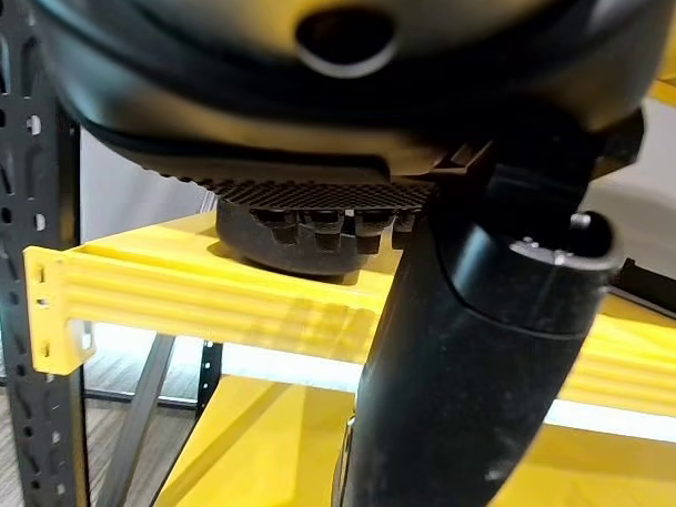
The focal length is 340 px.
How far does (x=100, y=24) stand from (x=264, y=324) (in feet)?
0.710

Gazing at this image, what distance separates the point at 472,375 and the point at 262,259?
0.679ft

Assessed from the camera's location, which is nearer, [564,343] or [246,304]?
[564,343]

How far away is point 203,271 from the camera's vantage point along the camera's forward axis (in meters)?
0.248

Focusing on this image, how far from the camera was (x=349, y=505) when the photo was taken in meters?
0.089

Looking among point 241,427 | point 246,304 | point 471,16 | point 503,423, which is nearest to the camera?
point 471,16

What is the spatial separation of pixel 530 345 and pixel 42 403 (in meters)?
0.371

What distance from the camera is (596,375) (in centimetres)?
24.0

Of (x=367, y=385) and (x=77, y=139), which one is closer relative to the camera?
(x=367, y=385)

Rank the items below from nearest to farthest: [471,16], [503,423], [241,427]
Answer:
[471,16] → [503,423] → [241,427]

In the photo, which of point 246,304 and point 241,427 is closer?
point 246,304

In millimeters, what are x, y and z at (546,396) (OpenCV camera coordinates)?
(42, 29, 65)

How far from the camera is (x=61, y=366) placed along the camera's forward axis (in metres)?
0.265

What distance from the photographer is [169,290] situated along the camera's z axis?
0.244 m

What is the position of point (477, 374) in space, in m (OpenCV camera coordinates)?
(0.028, 0.025, 0.066)

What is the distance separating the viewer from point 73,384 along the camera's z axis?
0.282 m

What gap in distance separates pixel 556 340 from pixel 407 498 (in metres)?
0.050

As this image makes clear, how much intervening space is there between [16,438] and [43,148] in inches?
10.07

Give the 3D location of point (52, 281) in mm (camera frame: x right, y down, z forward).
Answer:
(-199, 20, 245)

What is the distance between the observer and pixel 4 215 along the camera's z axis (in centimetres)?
24.6

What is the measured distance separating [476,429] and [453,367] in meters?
0.015

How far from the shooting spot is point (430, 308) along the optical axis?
70mm

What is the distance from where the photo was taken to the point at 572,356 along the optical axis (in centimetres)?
6.3
